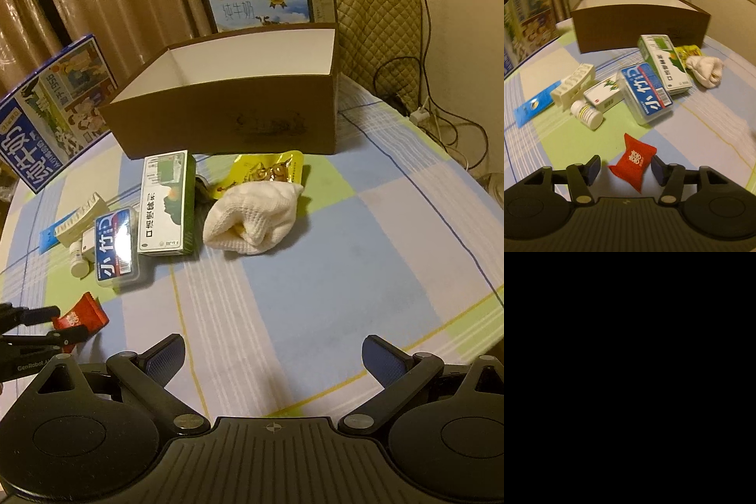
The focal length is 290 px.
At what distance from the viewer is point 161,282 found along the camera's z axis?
0.31 m

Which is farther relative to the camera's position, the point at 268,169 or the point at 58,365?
the point at 268,169

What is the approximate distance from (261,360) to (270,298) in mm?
60

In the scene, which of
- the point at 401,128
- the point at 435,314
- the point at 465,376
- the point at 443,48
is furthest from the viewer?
the point at 443,48

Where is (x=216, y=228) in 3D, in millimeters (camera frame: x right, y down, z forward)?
(-33, -22, 272)

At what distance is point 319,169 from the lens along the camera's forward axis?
35.1 centimetres

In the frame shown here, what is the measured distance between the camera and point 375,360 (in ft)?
0.35

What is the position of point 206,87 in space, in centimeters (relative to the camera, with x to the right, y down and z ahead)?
(-5.8, -20.0, 30.8)

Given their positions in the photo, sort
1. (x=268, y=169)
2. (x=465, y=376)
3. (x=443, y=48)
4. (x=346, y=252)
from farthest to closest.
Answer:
(x=443, y=48) > (x=268, y=169) > (x=346, y=252) > (x=465, y=376)

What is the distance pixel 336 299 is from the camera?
0.836ft

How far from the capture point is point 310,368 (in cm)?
22.7

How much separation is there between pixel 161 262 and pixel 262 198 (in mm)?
143

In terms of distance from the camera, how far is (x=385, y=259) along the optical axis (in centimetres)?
26.4

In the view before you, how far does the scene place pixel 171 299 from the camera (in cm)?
29.7

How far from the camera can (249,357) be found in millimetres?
245

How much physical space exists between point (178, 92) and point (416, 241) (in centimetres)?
33.2

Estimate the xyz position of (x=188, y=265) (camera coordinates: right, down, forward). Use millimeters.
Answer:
(-71, 14, 316)

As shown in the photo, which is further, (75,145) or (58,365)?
(75,145)

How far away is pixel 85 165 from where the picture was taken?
505mm

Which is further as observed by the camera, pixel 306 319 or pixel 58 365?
pixel 306 319

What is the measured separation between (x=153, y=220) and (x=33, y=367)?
19.6 centimetres

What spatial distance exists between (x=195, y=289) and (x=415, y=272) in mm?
222

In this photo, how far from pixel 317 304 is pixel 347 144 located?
237 mm
